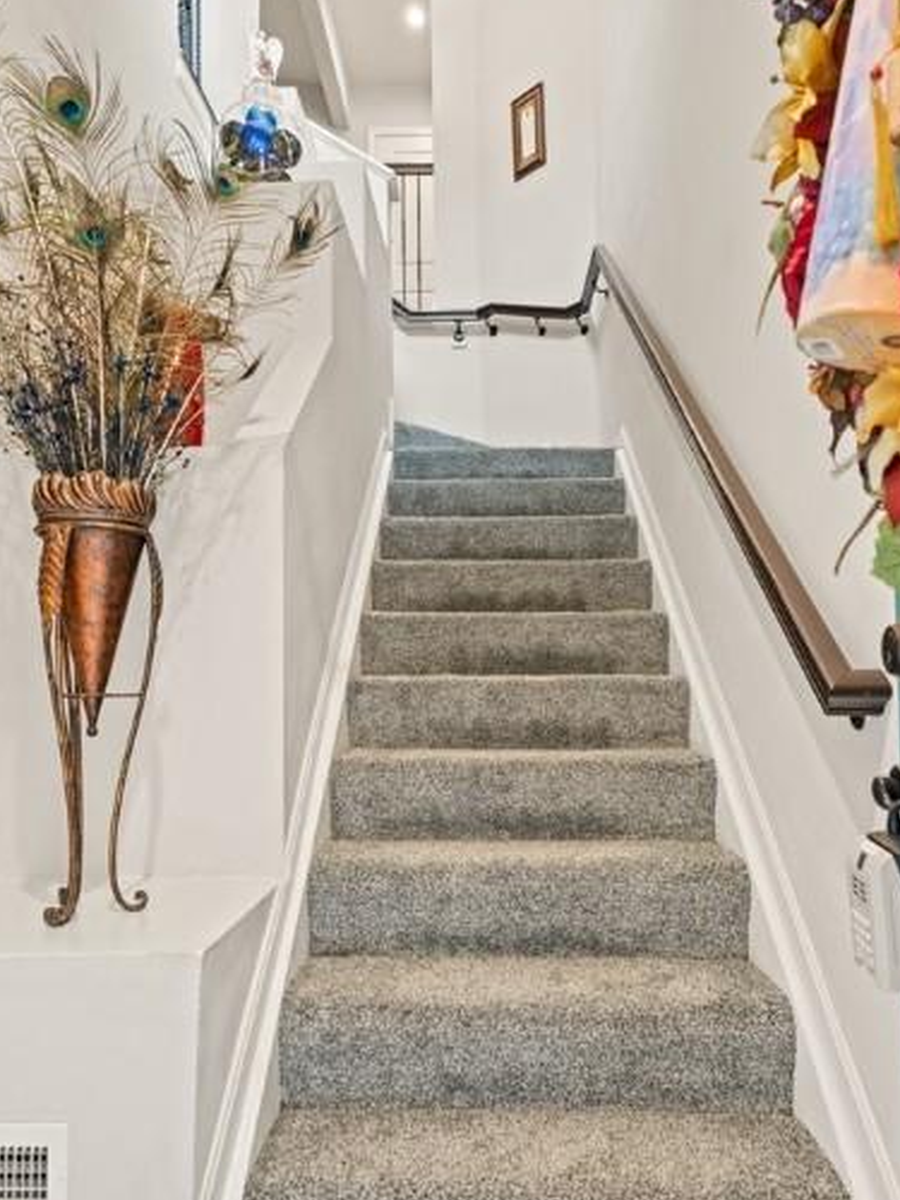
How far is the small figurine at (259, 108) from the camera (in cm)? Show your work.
Edge pixels: (257, 33), (278, 182)
Actual size ≈ 35.3 cm
Size in the image = √((278 − 257)² + (182 − 33)²) = 150 px
Focal length ≈ 940 px
Distance = focal length × actual size / size in the image = 940 × 35.3 / 150 = 221.2 cm
